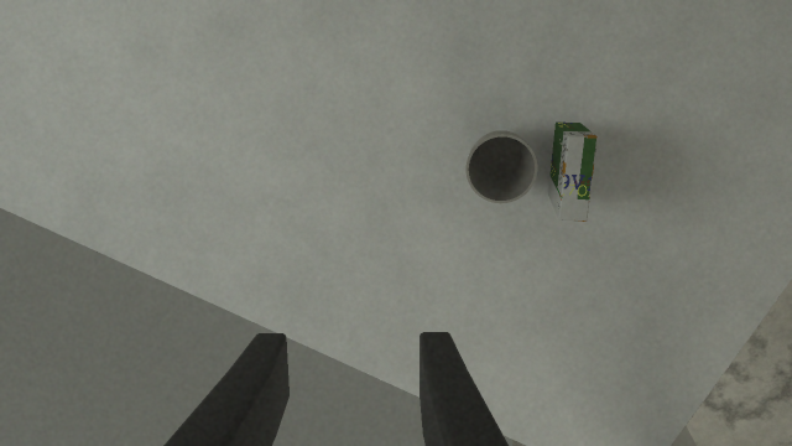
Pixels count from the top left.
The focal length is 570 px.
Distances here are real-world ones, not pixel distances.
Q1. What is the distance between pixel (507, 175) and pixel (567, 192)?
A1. 0.079 m

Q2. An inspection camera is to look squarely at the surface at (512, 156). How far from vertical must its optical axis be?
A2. 0°

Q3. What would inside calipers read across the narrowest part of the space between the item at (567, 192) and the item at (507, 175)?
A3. 0.016 m

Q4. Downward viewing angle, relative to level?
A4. 71°

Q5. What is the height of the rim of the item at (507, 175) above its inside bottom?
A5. 0.053 m

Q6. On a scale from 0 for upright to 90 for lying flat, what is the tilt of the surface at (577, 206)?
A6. 90°

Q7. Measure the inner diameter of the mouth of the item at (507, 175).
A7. 0.047 m

